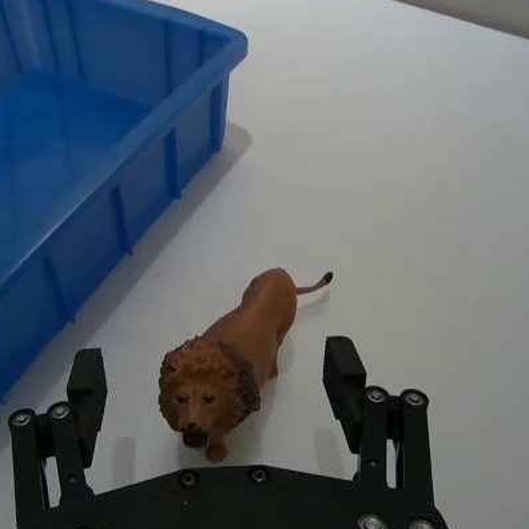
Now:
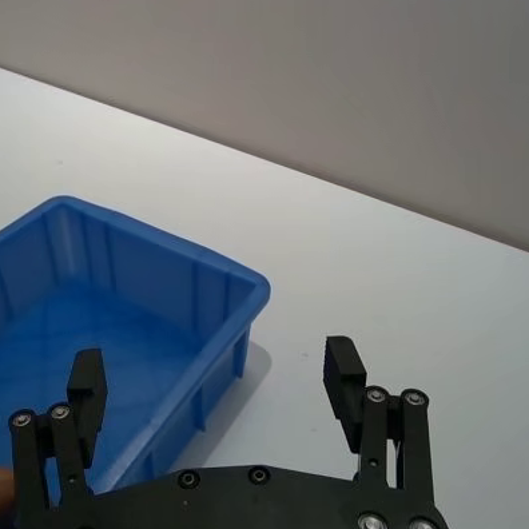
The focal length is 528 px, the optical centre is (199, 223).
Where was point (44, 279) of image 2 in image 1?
[4, 65]
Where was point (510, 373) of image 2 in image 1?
[496, 145]
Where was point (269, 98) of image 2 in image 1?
out of view
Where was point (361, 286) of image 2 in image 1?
[346, 71]
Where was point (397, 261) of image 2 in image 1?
[385, 48]
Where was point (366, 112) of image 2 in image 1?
out of view
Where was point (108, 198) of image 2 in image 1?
out of view
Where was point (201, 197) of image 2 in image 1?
out of view
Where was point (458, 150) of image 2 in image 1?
out of view
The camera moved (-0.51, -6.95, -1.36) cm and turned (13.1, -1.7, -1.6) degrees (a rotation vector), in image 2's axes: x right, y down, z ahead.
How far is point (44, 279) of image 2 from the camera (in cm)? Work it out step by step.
In image 1: (4, 65)
Lens distortion: small
Corrected for the turn = (4, 65) rotated by (-13.1, 1.7, 1.6) degrees = (32, 186)
Parallax in y = 186 - 279 = -93 px
Pixels from centre = 186 - 223 = -37 px
Depth = (focal length * move down - pixels from centre * move ahead) / parallax = (528 * (-6.95) - (-37) * (-1.36)) / (-93) = (-3669.6 - 50.32) / (-93) = -3719.92 / (-93) = 40.0 cm
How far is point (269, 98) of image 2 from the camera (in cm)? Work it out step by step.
In image 1: out of view, so can't triangulate
Depth by eye: about 55.3 cm
